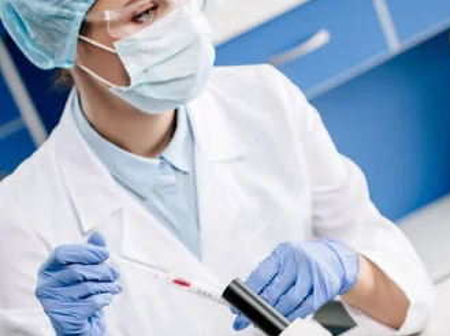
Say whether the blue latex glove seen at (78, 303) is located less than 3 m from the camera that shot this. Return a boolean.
true
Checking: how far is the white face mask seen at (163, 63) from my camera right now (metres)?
about 1.92 m
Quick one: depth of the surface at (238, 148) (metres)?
about 2.08 m
